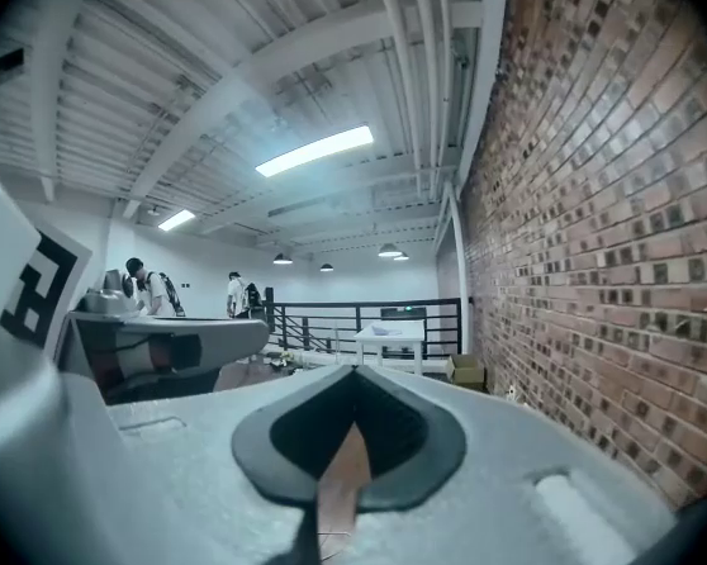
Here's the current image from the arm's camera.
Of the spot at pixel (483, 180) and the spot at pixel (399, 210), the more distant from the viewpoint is the spot at pixel (399, 210).
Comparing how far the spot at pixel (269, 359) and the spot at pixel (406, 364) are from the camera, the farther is the spot at pixel (269, 359).
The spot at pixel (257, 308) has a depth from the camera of 294 centimeters.
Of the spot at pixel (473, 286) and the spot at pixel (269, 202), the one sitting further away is the spot at pixel (269, 202).
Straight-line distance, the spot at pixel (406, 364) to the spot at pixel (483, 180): 222 centimeters.
